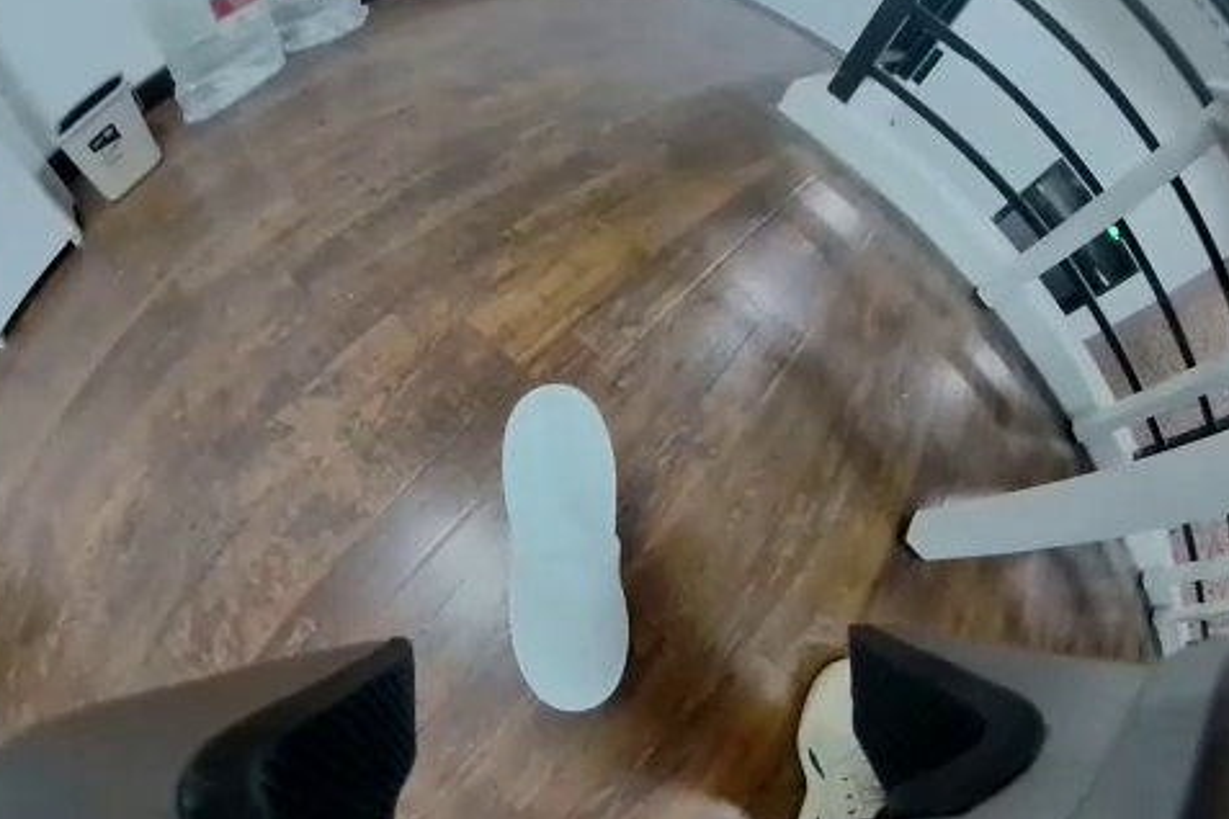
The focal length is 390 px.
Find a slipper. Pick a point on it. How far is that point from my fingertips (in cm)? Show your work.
Where the fingertips would meet: pixel (651, 631), depth ≈ 11.0 cm
Slipper: pixel (565, 544), depth ≈ 37.9 cm
Forward = object depth − fingertip depth = 37.9 − 11.0 = 26.9 cm
Right of the fingertips ≈ -6.7 cm
Down from the fingertips ≈ 3.9 cm
Total distance = √(forward² + right² + down²) = √(26.9² + (-6.7)² + 3.9²) = 28.0 cm
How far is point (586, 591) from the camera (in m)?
0.37
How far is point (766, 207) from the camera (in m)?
0.64
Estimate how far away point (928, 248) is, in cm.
78.2
